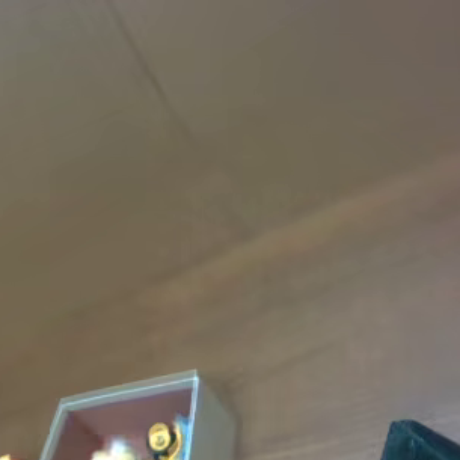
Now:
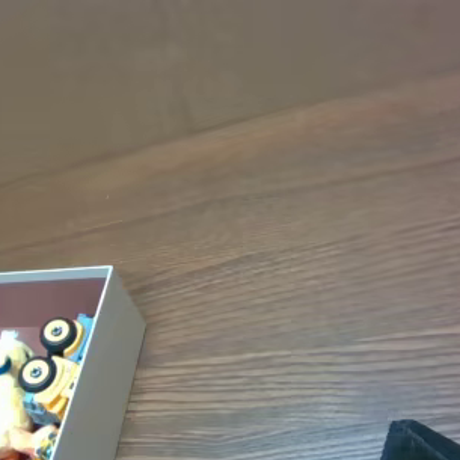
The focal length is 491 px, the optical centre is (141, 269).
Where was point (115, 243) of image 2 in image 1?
[197, 349]
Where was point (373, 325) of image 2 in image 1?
[445, 397]
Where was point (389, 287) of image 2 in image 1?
[454, 358]
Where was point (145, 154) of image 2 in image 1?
[210, 264]
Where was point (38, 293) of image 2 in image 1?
[137, 408]
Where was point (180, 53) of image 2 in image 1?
[224, 178]
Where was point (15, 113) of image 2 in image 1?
[95, 250]
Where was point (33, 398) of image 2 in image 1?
out of view
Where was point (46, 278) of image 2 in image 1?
[143, 394]
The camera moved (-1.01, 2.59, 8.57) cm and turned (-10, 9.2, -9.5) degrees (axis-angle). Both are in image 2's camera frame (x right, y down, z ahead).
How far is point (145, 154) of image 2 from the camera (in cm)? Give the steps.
In image 1: (210, 264)
Lens distortion: small
Without the rotation = (210, 264) rotated by (10, -9.2, 9.5) degrees = (138, 183)
Parallax in y = 183 - 154 = 29 px
Pixels from centre = 183 - 269 = -86 px
Depth = (focal length × move down - pixels from centre × move ahead) / parallax = (491 × 2.59 - (-86) × 8.57) / 29 = (1271.69 - (-737.02)) / 29 = 2008.71 / 29 = 69.3 cm
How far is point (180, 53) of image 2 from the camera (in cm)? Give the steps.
In image 1: (224, 178)
Lens distortion: small
Without the rotation = (224, 178) rotated by (10, -9.2, 9.5) degrees = (168, 97)
Parallax in y = 97 - 53 = 44 px
Pixels from centre = 97 - 269 = -172 px
Depth = (focal length × move down - pixels from centre × move ahead) / parallax = (491 × 2.59 - (-172) × 8.57) / 44 = (1271.69 - (-1474.04)) / 44 = 2745.73 / 44 = 62.4 cm
